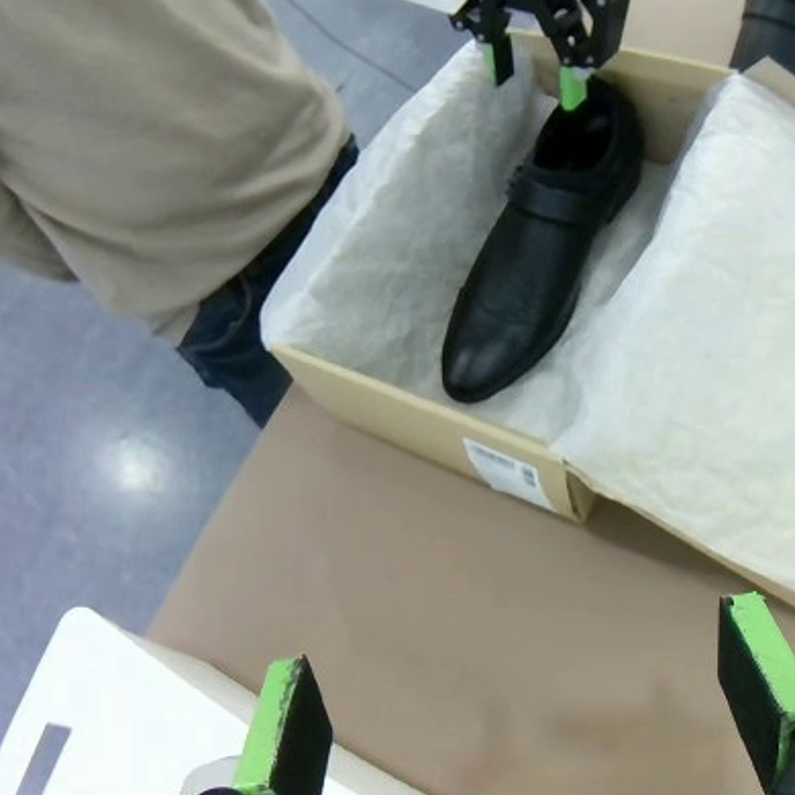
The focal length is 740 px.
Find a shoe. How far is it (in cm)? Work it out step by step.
Position in the image: (514, 304)
Edge pixels: (496, 224), (584, 267)
Size in the image = sqrt((584 - 496)^2 + (267 - 224)^2) = 98 px
Real size: about 7.2 cm
Distance from the camera = focal length * real size / size in the image = 740 * 7.2 / 98 = 54.4 cm
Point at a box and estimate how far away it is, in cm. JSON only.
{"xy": [665, 88], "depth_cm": 53.4}
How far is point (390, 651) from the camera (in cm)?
49.0
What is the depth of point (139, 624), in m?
1.606
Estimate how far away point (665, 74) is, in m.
0.520
